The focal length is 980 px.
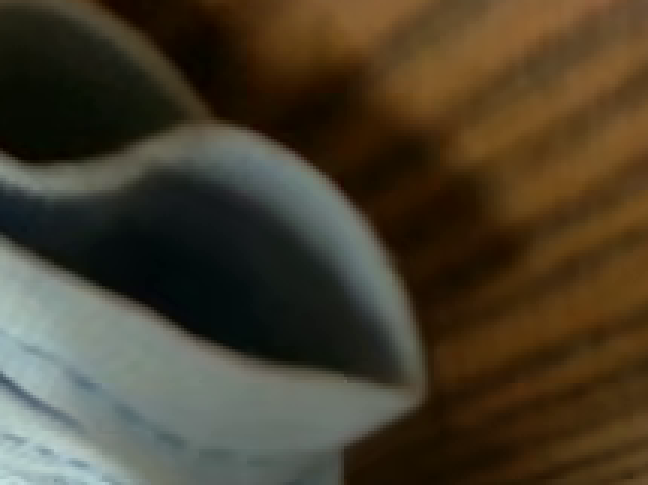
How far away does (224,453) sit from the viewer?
0.07m

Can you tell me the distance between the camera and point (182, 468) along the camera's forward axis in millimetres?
75

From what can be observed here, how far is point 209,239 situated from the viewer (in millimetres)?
69

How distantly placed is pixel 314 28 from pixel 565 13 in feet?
0.05

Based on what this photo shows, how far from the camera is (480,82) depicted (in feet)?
0.21

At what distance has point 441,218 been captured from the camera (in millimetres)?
69

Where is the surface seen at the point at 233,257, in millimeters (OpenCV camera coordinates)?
(-7, 1, 70)

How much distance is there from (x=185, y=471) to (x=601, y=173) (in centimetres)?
3.7

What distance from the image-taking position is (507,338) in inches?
2.85

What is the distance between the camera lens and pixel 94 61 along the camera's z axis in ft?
0.22

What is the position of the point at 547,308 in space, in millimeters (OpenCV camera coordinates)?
(15, 5, 70)

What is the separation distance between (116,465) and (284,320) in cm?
1.8

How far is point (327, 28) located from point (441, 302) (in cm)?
2.1

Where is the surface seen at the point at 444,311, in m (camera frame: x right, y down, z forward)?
(0.009, 0.005, 0.073)

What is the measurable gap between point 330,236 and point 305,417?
0.01 metres

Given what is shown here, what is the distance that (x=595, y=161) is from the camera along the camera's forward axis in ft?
0.21

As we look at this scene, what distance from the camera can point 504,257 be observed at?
0.225 feet
